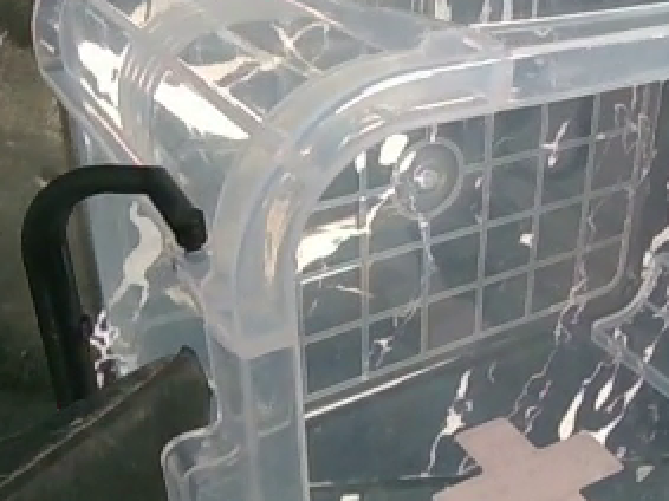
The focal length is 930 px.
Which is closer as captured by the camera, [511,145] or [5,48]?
[5,48]

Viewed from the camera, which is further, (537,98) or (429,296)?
(429,296)

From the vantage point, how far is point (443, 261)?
296 mm

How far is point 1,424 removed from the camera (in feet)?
0.812

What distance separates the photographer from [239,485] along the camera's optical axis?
0.128 m

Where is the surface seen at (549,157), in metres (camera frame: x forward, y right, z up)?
(0.298, 0.071, 0.031)

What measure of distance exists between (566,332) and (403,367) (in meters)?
0.073

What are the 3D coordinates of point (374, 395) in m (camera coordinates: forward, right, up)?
(0.307, 0.014, -0.048)

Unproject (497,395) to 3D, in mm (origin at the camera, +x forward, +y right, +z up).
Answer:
(339, 61, -54)

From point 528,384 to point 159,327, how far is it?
15.1 centimetres

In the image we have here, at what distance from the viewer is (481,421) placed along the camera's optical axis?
340 mm

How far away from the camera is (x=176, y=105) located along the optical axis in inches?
5.51

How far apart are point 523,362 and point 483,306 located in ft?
0.124

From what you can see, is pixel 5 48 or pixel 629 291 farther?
pixel 629 291

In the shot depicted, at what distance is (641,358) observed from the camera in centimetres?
34.9

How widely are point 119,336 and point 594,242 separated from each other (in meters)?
0.169

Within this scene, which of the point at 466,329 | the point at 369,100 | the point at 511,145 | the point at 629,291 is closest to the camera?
the point at 369,100

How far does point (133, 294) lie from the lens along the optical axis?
0.249 meters

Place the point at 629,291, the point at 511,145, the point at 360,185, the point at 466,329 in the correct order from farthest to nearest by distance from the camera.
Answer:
the point at 629,291 → the point at 466,329 → the point at 511,145 → the point at 360,185

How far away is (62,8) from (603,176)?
0.624 ft

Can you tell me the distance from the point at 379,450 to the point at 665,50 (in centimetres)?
21.4

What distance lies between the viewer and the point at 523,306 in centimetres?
32.4

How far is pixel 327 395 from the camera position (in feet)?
0.975
